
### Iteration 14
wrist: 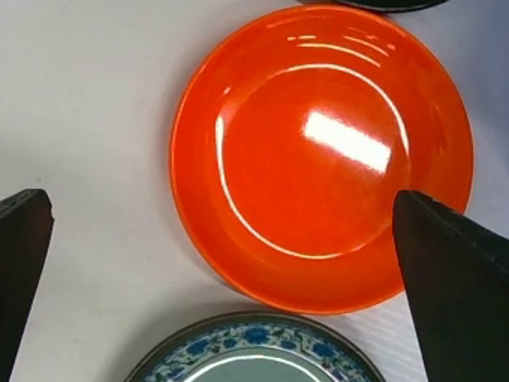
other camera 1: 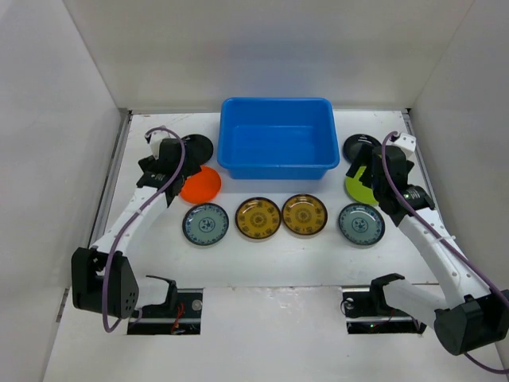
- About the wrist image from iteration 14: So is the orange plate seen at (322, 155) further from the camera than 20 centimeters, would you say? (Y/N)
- Y
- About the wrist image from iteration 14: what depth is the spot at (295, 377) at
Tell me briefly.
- Roughly 30.1 centimeters from the viewpoint.

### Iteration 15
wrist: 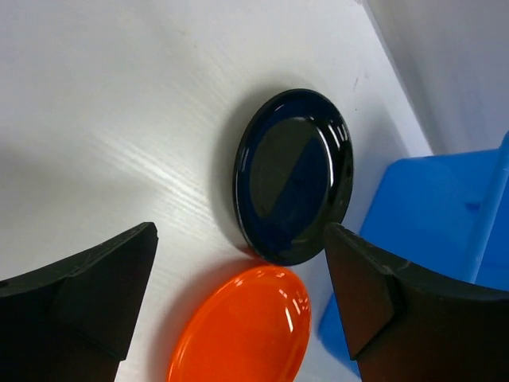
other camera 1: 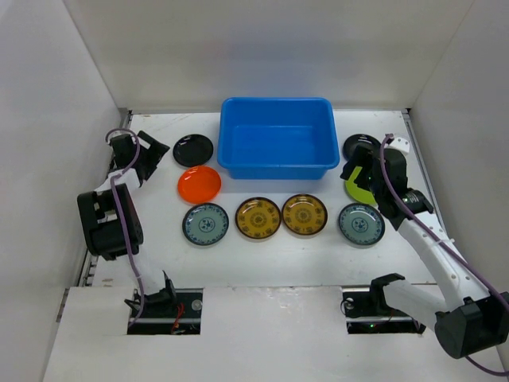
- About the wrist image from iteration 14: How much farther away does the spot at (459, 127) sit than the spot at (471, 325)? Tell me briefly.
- That's about 18.9 centimeters.
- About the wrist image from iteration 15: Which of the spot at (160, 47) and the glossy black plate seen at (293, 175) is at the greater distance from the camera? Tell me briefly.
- The glossy black plate seen at (293, 175) is further.
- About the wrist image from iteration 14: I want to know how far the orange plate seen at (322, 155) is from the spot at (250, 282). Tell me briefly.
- Best guess: 7.3 centimeters.
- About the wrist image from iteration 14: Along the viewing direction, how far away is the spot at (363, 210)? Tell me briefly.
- Roughly 30.1 centimeters from the viewpoint.
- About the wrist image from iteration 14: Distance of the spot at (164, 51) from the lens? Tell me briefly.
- 29.1 centimeters, roughly.
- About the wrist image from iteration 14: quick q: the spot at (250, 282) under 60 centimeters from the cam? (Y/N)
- Y
